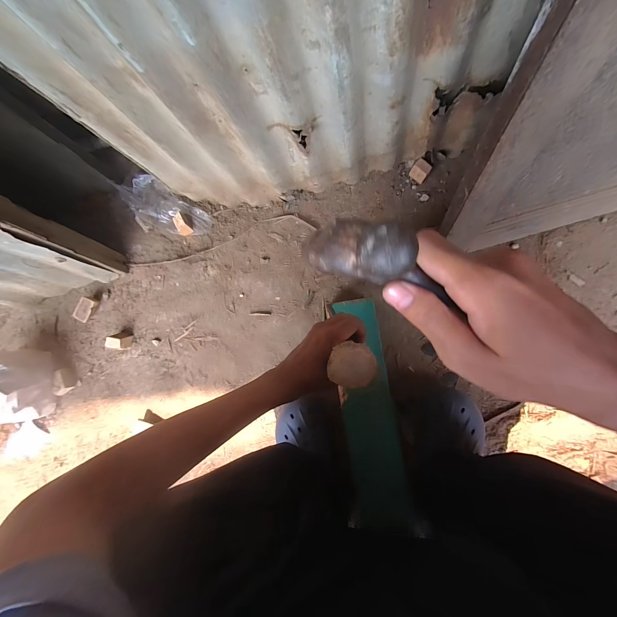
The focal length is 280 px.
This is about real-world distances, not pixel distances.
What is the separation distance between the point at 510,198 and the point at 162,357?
2.427ft

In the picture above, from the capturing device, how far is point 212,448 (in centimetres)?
29.5

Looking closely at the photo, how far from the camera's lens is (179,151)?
0.494 meters

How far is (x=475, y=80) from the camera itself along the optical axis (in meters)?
0.439

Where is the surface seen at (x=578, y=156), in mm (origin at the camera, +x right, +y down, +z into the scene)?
(371, -209, 387)

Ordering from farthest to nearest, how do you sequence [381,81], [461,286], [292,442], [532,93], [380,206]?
[380,206], [292,442], [381,81], [532,93], [461,286]

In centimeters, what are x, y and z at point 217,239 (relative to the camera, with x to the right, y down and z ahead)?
(-22.1, -16.7, 68.2)

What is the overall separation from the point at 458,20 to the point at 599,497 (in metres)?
0.562

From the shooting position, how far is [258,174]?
569 millimetres

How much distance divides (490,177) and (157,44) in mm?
420

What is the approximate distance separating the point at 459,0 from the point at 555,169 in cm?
25.0

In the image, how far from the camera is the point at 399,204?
1.987ft

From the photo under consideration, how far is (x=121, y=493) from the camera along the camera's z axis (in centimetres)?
24.1

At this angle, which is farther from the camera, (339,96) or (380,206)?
(380,206)

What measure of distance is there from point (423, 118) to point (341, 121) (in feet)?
0.522

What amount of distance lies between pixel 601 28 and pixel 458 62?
0.699 ft

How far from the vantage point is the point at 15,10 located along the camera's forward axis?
27.7 cm

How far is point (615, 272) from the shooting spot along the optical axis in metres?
0.535

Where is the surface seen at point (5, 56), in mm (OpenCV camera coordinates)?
(-361, -300, 336)

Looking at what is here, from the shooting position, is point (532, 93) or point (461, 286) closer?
point (461, 286)

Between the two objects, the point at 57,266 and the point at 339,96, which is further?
the point at 57,266

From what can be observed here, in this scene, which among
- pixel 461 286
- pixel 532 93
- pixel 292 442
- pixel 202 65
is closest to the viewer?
pixel 461 286

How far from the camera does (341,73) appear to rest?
0.367 m
